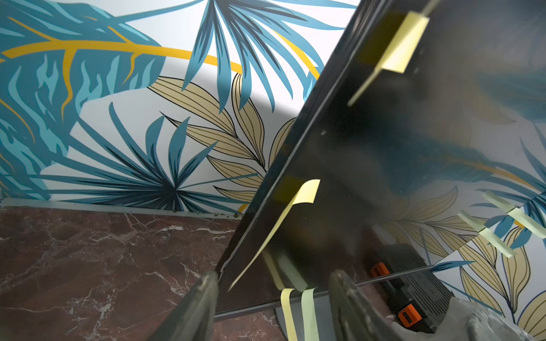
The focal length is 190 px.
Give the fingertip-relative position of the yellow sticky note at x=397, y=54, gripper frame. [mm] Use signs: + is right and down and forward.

[54, -92, 34]

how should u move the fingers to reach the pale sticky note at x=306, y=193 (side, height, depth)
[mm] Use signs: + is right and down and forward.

[22, -18, 43]

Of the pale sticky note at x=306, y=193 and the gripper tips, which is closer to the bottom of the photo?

the gripper tips

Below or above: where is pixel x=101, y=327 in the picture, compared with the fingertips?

below

